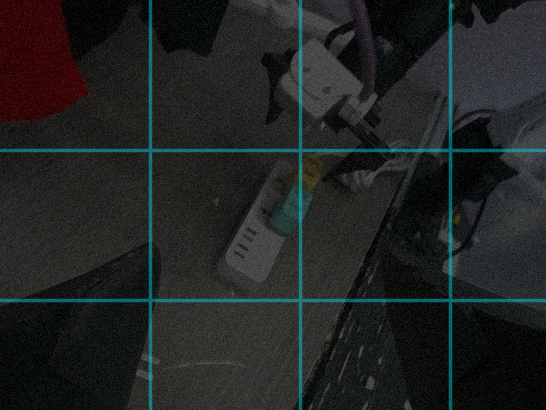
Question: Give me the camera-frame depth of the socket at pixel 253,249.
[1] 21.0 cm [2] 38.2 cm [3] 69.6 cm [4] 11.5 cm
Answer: 2

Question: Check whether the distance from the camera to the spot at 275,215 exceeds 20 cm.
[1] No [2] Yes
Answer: 2

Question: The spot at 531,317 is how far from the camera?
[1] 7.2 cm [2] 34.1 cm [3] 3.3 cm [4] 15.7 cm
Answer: 1

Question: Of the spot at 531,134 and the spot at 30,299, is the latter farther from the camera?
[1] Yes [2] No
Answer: 2

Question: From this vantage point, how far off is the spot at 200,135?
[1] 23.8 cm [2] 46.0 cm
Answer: 2

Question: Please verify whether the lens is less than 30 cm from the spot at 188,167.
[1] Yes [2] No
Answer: 2

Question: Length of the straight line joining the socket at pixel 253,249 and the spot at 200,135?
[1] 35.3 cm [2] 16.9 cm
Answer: 2

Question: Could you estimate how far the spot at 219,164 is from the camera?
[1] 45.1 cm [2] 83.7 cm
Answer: 1

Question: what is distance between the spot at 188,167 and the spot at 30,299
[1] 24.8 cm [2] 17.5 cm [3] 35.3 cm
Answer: 3

